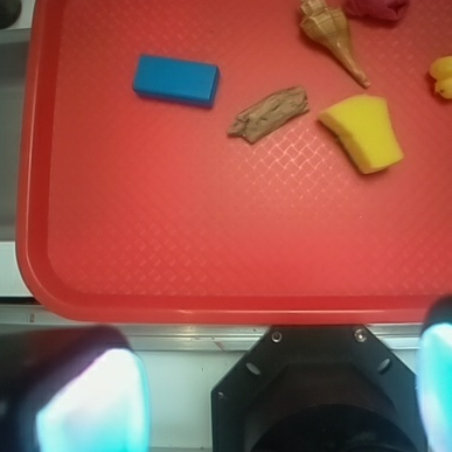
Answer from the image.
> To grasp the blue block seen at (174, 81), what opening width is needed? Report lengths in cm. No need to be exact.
3
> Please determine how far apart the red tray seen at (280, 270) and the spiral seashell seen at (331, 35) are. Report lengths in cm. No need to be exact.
18
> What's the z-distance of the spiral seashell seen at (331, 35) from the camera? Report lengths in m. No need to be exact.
0.28
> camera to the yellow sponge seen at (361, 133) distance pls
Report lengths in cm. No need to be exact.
26
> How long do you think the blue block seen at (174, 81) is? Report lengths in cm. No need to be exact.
6
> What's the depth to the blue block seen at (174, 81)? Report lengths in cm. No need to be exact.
29
